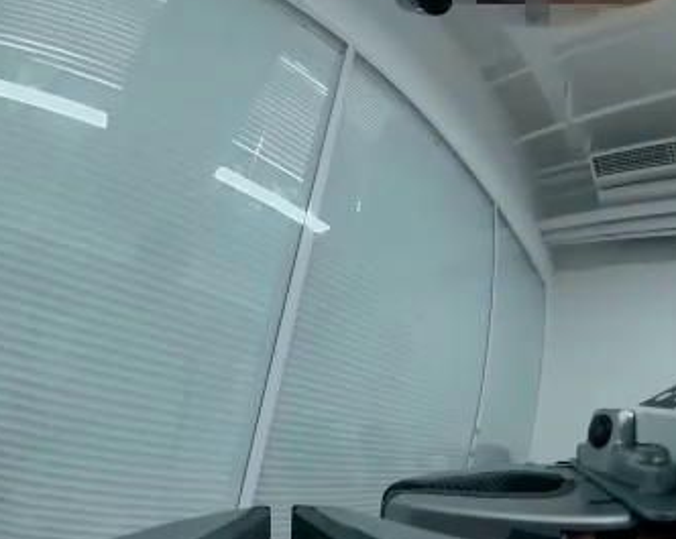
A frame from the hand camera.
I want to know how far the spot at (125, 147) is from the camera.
51.9 cm
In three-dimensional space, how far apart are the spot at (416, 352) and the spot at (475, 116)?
150.6 cm
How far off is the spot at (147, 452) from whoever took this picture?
42.0 cm
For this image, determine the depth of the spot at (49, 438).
31.6 cm
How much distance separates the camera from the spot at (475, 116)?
175.8 cm
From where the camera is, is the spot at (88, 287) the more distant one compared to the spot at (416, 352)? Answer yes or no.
No
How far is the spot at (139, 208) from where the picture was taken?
51.7 cm
